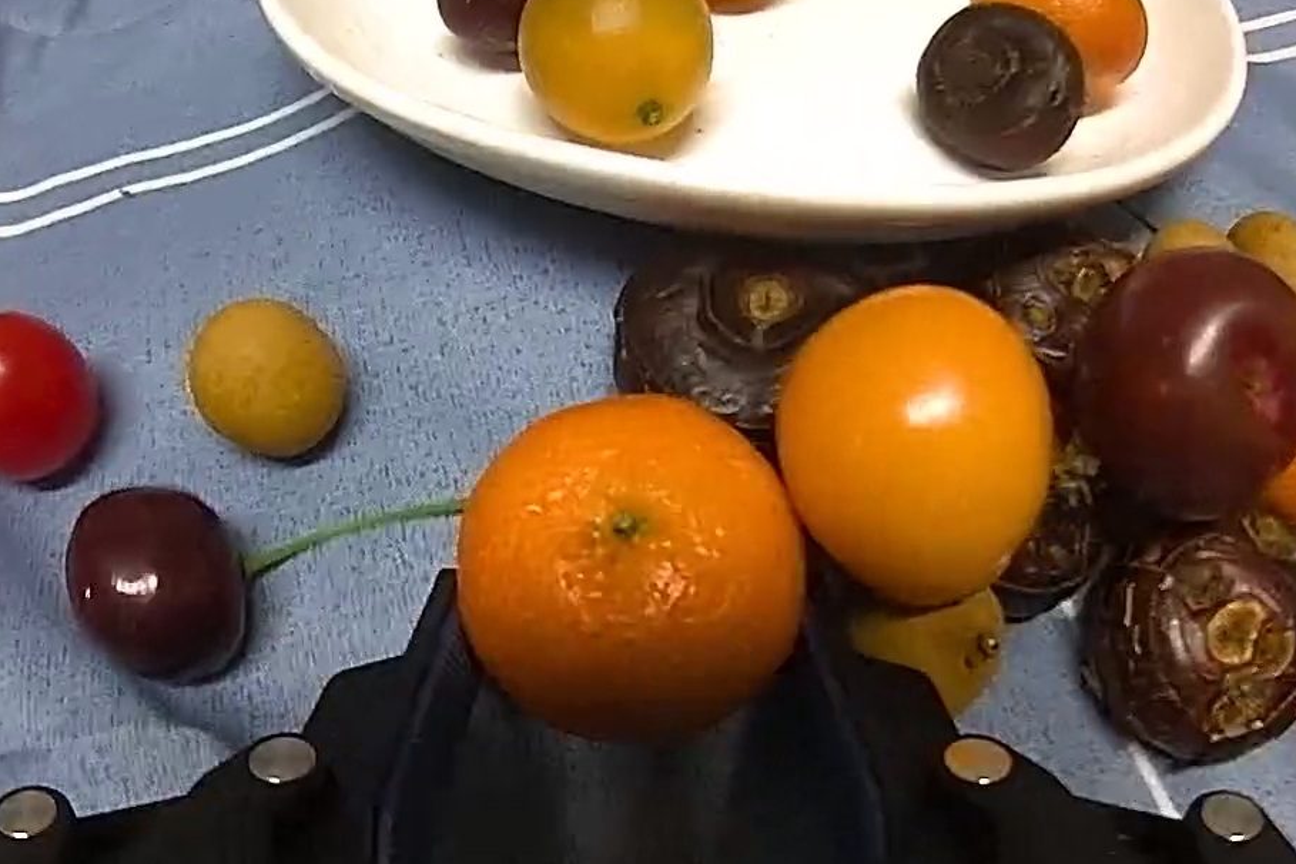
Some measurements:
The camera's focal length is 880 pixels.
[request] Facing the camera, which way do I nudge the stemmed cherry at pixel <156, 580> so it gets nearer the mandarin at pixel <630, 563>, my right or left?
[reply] left
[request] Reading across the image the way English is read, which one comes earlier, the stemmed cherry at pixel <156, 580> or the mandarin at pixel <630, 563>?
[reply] the stemmed cherry
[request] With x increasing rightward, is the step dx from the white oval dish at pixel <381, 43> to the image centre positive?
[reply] yes
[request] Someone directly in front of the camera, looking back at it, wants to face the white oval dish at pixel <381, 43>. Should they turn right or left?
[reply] right
